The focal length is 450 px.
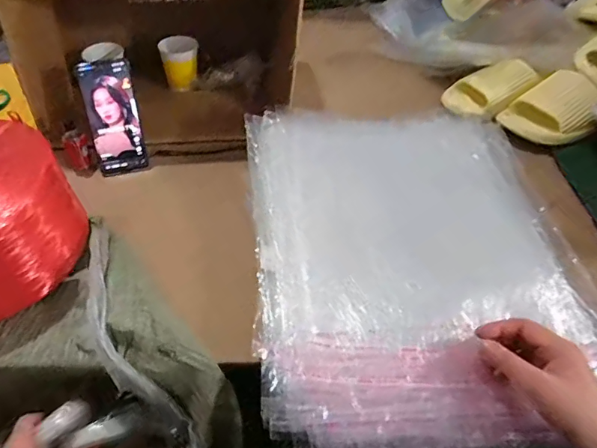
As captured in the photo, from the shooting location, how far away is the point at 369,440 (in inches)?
18.01

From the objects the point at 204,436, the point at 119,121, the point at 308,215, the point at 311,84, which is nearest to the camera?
the point at 204,436

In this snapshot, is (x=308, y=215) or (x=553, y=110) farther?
(x=553, y=110)

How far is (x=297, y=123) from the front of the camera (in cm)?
69.7

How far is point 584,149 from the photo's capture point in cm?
80.2

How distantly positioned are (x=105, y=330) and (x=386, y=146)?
1.448 ft

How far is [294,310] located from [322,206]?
15.4 cm

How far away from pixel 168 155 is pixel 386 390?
0.494 meters

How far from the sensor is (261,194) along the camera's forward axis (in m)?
0.602

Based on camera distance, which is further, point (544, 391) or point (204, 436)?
point (204, 436)

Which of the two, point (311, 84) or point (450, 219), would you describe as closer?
point (450, 219)

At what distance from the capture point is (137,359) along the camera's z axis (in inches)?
18.51

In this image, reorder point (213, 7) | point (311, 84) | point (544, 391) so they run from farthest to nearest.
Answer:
point (311, 84) > point (213, 7) > point (544, 391)

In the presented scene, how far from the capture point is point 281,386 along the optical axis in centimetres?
45.5

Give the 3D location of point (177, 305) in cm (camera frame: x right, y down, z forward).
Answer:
(-17.0, 11.4, 61.0)

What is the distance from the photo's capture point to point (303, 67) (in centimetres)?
88.5

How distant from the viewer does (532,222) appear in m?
0.646

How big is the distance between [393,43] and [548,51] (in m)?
0.280

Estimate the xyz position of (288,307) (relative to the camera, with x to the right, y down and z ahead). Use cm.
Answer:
(-1.4, 9.1, 49.3)

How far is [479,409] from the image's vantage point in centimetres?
48.6

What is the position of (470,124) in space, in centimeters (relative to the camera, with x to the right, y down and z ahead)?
(26.0, -15.2, 76.3)

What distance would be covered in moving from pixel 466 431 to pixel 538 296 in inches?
7.28

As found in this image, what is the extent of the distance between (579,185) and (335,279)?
1.701 ft
